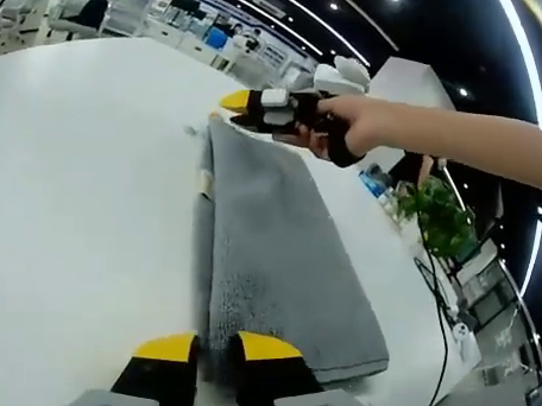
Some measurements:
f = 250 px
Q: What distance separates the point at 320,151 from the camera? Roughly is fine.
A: 12 in
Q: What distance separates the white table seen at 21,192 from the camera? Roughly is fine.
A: 4 in
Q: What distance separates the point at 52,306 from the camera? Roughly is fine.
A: 3 in
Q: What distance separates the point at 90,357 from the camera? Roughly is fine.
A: 3 in
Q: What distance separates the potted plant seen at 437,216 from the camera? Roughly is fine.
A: 31 in
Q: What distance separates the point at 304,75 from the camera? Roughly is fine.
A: 135 in
